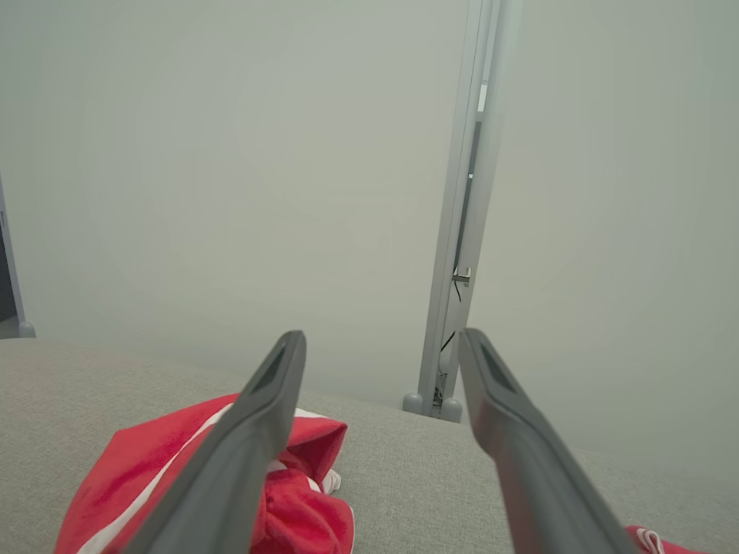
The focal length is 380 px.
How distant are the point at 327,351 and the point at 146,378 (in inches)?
13.82

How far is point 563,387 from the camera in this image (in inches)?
25.85

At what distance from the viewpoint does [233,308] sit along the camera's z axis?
781 mm

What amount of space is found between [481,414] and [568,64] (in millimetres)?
652

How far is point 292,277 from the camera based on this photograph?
2.428 ft

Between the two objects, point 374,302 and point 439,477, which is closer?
point 439,477

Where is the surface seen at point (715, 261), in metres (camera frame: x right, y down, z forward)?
(0.525, -0.025, 0.556)

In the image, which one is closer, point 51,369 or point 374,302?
point 51,369

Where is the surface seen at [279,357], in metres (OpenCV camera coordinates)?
(-0.023, 0.020, 0.094)

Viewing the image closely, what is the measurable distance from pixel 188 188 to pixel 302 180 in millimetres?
233

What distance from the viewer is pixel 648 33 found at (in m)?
0.535

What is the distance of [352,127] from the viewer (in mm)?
663

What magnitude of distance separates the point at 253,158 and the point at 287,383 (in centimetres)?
69.6

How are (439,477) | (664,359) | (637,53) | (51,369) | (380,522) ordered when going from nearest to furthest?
(380,522) < (439,477) < (51,369) < (637,53) < (664,359)

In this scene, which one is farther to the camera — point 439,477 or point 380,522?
point 439,477

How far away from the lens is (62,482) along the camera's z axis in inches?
10.91

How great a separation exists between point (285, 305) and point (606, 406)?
2.036 feet

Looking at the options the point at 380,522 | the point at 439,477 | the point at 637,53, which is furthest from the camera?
the point at 637,53

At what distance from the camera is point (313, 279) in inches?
28.81

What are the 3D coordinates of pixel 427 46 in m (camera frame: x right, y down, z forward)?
(0.090, -0.358, 0.615)

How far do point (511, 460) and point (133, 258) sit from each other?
2.979 ft

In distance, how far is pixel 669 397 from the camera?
0.608 m

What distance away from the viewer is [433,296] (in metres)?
0.689
